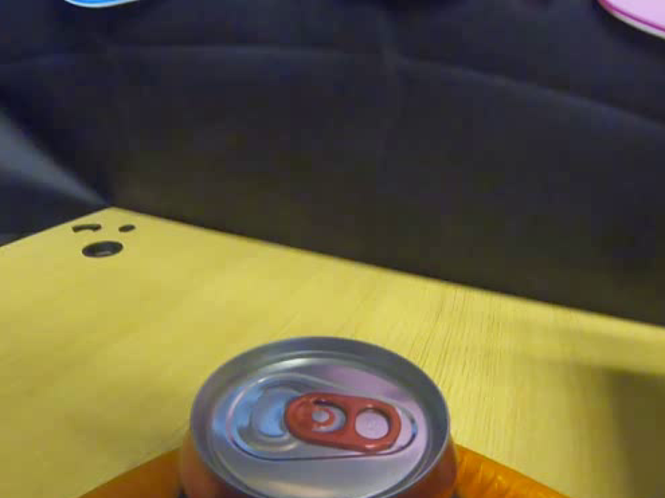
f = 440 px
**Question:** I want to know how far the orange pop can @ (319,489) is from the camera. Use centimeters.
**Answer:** roughly 7.1 centimeters

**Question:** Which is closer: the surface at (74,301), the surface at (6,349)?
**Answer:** the surface at (6,349)

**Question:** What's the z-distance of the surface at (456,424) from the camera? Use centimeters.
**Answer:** roughly 27.9 centimeters

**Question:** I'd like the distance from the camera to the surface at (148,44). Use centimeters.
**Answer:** roughly 41.3 centimeters

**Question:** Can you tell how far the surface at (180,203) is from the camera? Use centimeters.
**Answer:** roughly 58.9 centimeters

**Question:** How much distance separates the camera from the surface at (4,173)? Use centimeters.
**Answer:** roughly 59.8 centimeters

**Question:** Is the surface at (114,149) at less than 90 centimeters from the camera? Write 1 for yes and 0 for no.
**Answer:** 1

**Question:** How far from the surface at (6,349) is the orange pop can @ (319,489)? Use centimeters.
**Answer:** roughly 36.5 centimeters

